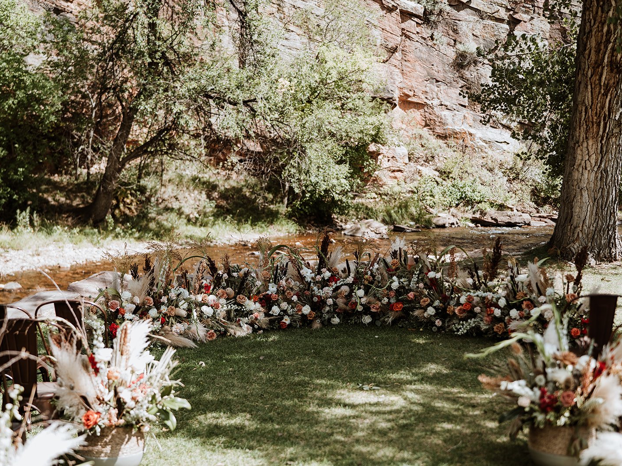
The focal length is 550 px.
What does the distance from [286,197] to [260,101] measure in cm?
711

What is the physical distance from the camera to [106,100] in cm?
1446

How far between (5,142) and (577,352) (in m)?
15.1

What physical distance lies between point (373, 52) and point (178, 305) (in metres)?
22.7

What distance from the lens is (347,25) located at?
25.6m

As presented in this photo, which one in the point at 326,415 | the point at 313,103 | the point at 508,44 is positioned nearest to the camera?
the point at 326,415

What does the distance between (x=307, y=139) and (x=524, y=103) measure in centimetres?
630

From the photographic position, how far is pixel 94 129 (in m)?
15.7

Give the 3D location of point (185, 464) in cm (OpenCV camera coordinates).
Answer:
(-77, 143, 335)

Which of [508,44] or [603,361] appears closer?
[603,361]

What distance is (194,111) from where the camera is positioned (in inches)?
559

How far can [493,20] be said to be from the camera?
32.7m

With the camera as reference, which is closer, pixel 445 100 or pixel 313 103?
pixel 313 103

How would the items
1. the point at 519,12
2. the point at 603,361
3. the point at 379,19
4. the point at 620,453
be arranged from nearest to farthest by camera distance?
the point at 620,453 → the point at 603,361 → the point at 379,19 → the point at 519,12

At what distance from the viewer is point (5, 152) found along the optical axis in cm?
1426

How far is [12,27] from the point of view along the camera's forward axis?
14.2 m

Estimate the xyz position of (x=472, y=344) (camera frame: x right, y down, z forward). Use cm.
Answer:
(165, 113, 558)

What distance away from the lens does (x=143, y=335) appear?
127 inches

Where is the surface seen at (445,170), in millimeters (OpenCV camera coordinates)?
(6625, -3099, 26980)

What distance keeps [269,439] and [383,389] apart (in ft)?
3.84

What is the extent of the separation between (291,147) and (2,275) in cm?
840

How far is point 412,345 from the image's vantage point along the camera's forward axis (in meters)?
5.63

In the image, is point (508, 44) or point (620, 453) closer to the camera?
point (620, 453)
